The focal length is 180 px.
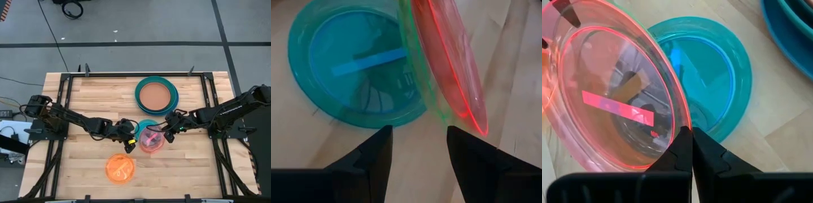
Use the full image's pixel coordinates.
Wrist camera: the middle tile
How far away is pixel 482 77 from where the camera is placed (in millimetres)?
257

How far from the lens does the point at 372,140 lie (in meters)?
0.082

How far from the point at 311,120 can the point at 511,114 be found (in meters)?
0.254

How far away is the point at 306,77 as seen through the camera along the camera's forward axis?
164 millimetres

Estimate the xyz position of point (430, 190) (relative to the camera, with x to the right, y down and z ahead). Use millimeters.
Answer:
(24, 89, 182)

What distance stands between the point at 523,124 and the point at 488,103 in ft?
0.222

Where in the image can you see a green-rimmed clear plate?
(413,67)

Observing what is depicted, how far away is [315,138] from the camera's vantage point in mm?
155

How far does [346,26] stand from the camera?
19.3 centimetres

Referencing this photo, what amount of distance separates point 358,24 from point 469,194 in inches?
7.53

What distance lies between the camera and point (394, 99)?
193 mm

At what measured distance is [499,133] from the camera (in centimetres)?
24.0

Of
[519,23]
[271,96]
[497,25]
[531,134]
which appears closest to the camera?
[271,96]

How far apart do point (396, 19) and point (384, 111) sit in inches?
4.56

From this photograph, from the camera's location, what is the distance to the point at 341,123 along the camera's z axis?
0.546 ft

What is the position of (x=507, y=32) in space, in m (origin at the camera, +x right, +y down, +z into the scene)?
(0.174, -0.118, 0.313)

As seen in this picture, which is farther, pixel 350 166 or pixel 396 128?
pixel 396 128

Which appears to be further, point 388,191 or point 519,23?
point 519,23
